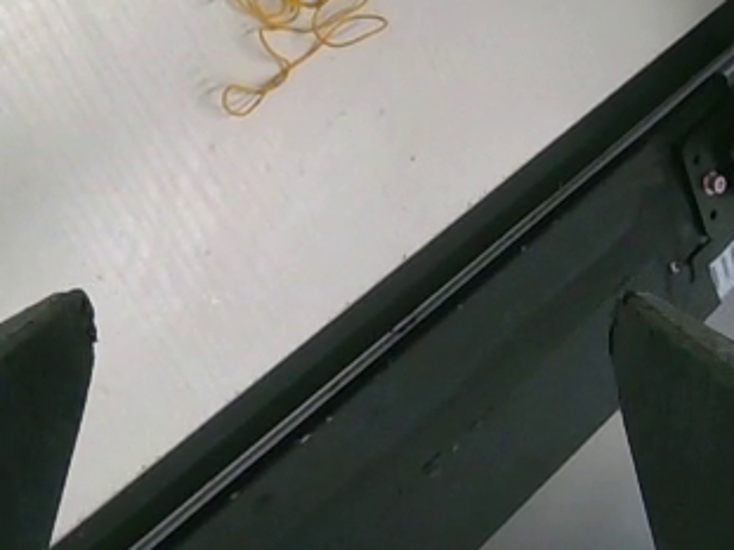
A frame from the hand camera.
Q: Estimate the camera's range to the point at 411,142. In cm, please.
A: 43.2
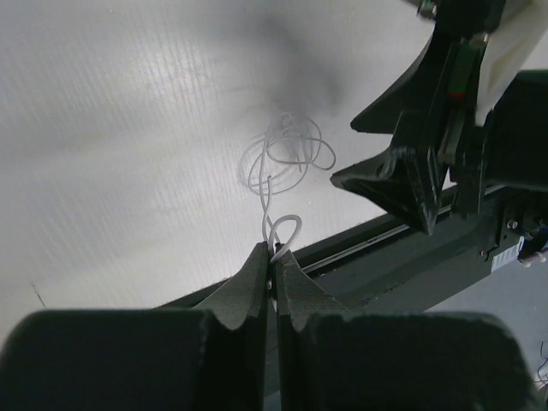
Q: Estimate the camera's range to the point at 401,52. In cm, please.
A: 28.9
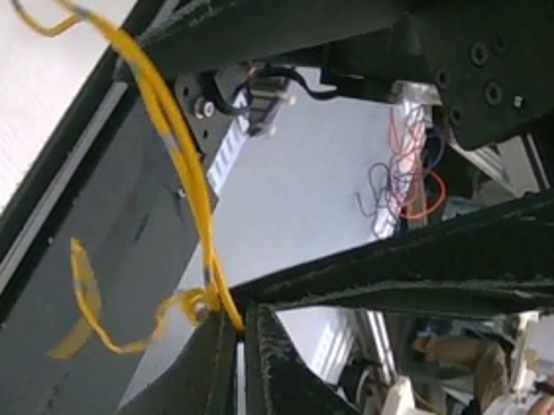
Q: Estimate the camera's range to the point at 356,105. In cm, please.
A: 79.4
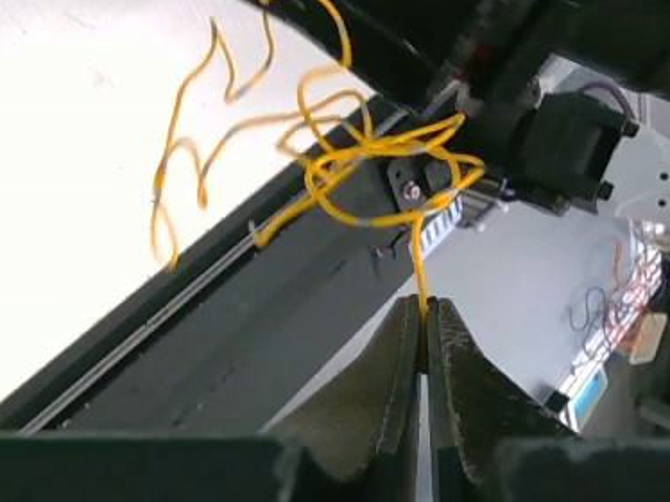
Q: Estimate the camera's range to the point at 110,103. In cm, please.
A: 38.5
